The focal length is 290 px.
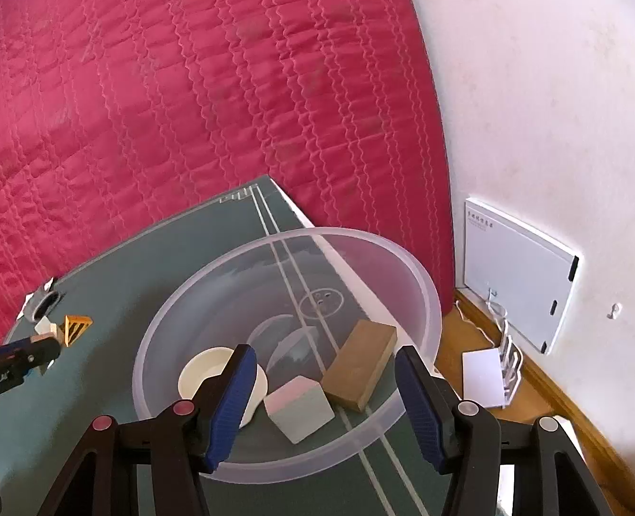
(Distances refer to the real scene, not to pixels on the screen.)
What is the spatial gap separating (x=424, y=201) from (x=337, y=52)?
0.48 metres

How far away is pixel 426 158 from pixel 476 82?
0.884 ft

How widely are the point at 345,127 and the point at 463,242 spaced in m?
0.54

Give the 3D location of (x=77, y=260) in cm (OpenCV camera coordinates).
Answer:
(-61.5, -0.4, 56.7)

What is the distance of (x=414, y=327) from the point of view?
0.18 metres

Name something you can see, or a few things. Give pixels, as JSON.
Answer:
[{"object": "clear bowl", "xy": [418, 279]}]

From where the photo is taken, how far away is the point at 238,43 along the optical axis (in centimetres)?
50.1

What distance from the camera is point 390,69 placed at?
2.011ft

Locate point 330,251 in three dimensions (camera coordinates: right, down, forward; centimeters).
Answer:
(1.2, -0.6, 28.5)

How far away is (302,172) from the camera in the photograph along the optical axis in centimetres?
67.0

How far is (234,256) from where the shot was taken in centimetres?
28.4

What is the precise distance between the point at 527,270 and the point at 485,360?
1.214 feet

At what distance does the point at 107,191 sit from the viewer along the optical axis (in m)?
0.55

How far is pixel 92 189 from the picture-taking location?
528 mm

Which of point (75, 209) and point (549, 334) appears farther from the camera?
point (549, 334)

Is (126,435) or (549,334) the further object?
(549,334)

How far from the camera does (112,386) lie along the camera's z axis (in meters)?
0.21

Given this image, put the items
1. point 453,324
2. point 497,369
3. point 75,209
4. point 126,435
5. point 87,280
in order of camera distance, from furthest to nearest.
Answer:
1. point 453,324
2. point 497,369
3. point 75,209
4. point 87,280
5. point 126,435
